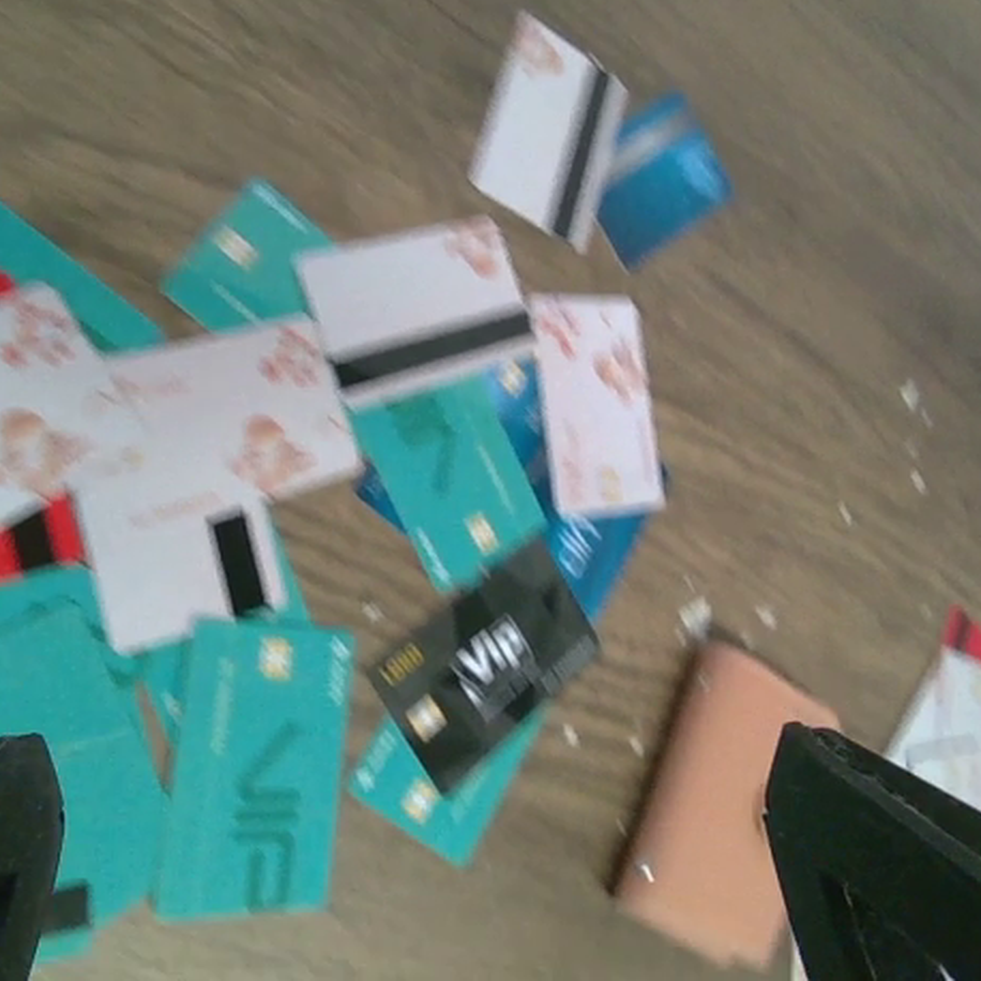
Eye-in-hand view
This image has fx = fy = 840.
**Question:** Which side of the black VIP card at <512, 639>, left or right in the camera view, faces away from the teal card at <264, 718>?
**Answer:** right

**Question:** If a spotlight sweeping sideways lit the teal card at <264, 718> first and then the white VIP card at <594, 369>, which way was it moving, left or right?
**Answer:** right

